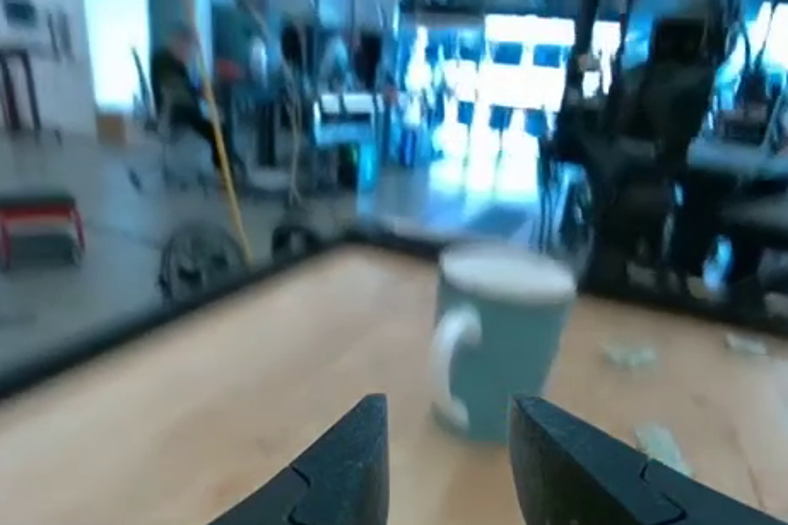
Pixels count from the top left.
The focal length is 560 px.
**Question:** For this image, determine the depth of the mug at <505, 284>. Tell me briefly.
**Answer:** About 35.6 centimeters from the camera.

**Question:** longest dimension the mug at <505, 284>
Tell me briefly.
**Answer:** Roughly 14.4 centimeters at its longest.

